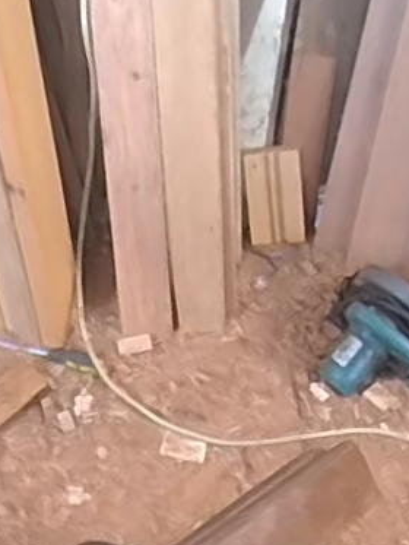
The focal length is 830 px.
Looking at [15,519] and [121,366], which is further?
[121,366]

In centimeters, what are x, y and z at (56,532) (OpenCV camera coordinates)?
(-24.5, 42.7, 134.3)

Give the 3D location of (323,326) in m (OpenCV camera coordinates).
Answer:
(0.220, 0.100, 1.527)

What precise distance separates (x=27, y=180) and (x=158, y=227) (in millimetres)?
221

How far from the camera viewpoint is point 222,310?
4.851 ft

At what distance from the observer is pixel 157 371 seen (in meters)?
1.48

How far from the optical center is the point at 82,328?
1508 mm

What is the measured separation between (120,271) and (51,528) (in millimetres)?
450

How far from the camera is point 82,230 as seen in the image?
1610 millimetres

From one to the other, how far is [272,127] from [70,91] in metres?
0.38

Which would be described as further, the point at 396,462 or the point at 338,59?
the point at 338,59

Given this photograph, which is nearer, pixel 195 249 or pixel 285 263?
pixel 195 249

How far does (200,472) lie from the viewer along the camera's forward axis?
1.38 meters

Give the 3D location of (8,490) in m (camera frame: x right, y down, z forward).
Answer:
(-0.332, 0.367, 1.390)

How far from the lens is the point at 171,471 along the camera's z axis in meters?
1.38

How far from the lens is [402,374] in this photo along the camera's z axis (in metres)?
1.42

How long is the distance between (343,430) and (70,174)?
0.70m

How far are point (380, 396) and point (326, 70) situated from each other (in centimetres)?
59.6

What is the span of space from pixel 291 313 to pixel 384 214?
24.9cm

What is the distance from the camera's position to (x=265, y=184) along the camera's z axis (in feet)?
5.22

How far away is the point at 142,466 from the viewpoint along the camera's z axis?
1374 mm
